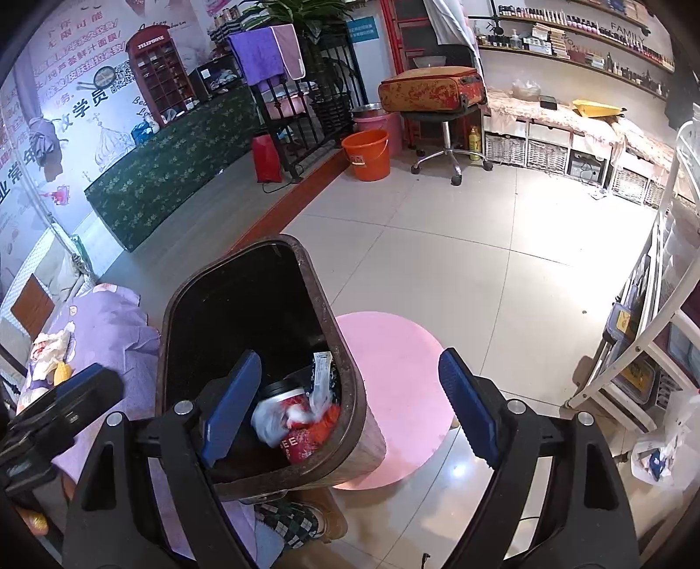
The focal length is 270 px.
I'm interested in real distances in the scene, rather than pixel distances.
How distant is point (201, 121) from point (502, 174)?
252.8 centimetres

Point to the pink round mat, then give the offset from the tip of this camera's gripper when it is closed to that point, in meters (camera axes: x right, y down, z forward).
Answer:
(394, 394), offset (0.078, 0.169, 0.335)

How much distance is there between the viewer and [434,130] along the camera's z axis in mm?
1583

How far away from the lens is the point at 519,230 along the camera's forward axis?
1.01m

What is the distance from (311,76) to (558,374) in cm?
200.5

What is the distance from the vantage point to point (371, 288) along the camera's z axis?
101.8 centimetres

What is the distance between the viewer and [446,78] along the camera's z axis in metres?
0.92

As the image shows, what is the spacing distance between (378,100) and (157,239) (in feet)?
6.82

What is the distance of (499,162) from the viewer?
139.1 cm

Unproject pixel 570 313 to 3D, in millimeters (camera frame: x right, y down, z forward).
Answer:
(768, 104, 711)

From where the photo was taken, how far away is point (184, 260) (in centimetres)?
131.3

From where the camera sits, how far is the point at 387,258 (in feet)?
3.61

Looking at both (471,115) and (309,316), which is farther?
(471,115)

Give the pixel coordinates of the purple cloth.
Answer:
(105, 333)

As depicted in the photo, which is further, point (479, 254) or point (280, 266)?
point (479, 254)

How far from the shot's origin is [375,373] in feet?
1.64

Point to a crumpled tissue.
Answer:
(50, 350)

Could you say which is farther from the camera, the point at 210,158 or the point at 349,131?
the point at 210,158

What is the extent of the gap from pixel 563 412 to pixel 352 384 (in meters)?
0.76

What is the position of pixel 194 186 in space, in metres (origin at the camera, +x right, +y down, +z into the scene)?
(-1.448, -0.891, 2.061)
